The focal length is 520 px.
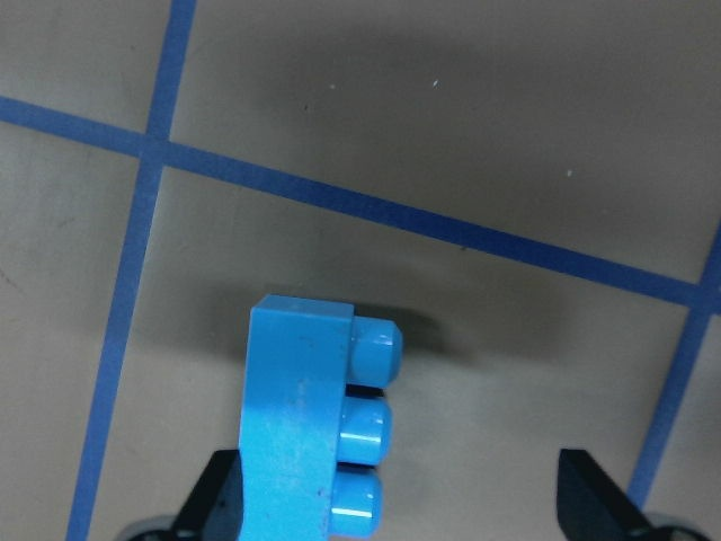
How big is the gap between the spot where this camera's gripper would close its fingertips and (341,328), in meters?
0.052

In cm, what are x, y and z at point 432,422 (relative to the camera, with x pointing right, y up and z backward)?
(3.0, -6.5, -22.6)

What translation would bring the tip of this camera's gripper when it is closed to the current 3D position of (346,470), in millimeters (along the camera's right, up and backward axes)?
(-19, -23, -53)

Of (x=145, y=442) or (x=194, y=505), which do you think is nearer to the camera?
(x=194, y=505)

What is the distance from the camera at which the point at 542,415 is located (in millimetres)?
224

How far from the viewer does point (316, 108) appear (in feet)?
0.689

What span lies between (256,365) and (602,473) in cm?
11.9

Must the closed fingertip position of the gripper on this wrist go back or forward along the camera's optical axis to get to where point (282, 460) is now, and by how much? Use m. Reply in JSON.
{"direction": "forward", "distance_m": 0.038}

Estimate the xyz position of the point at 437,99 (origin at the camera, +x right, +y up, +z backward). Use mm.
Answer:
(30, 69, -208)

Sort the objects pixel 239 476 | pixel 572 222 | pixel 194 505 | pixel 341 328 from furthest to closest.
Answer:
pixel 572 222 → pixel 341 328 → pixel 239 476 → pixel 194 505

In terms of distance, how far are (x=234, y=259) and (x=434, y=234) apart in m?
0.084

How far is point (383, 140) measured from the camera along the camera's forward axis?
211 millimetres

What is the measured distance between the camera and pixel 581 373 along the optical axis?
221 mm

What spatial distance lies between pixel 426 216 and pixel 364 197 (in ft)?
0.087

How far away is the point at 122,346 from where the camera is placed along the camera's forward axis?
0.224 m

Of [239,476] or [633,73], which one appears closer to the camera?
[239,476]

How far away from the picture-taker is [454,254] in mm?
215

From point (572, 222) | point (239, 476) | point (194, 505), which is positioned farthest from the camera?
point (572, 222)

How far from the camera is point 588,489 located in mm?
125

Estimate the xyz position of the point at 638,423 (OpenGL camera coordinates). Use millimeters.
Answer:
(118, -64, -223)

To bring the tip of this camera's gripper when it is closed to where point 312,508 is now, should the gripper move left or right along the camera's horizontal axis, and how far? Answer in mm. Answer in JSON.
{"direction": "left", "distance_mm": 32}

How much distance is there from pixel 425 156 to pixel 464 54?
0.138 feet

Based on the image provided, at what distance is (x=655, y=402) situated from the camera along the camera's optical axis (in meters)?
0.222

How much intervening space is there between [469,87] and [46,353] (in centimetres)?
21.0

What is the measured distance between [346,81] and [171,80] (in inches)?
2.77

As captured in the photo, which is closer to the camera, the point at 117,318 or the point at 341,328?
the point at 341,328

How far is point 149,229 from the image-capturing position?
0.218m
